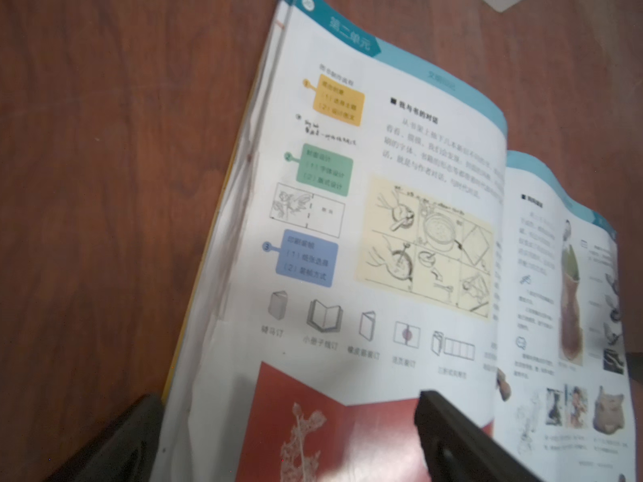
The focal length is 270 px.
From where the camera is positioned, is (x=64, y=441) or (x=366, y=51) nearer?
(x=64, y=441)

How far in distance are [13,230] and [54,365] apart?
0.142 ft

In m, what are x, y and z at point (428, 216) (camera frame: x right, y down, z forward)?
(0.054, -0.012, 0.146)

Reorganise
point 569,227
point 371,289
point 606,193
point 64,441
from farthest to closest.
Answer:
1. point 606,193
2. point 569,227
3. point 371,289
4. point 64,441

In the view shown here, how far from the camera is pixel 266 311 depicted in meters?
0.106

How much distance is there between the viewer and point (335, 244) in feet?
0.399

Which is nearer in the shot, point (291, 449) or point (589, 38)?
point (291, 449)

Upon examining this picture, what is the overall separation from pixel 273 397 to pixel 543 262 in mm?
194

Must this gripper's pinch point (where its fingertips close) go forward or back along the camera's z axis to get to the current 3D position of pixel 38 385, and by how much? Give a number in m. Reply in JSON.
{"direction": "back", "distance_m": 0.018}

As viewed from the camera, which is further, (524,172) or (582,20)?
(582,20)

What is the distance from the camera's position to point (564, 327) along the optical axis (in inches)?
7.83

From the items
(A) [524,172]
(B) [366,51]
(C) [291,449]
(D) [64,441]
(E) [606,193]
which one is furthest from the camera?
(E) [606,193]

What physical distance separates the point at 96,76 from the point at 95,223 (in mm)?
53

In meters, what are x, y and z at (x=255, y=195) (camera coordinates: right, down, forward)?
(-0.028, -0.018, 0.110)

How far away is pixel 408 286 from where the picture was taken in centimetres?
13.5

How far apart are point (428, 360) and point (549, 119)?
0.240 m

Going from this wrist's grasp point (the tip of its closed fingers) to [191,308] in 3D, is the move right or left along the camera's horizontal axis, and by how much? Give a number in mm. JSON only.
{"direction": "left", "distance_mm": 39}

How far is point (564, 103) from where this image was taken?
0.892 ft

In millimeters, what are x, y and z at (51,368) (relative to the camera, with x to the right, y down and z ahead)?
(-88, 39, 78)

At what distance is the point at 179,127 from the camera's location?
0.348ft

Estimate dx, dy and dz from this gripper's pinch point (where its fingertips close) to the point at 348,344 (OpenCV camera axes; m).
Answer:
(0.021, -0.009, 0.024)

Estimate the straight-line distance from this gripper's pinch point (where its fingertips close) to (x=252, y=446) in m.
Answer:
0.026

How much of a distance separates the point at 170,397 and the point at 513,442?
0.185 metres

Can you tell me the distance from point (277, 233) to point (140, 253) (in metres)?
0.053

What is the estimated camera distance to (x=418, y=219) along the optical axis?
14.3 centimetres

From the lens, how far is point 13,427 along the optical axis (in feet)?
0.238

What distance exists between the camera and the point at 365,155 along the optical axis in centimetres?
13.6
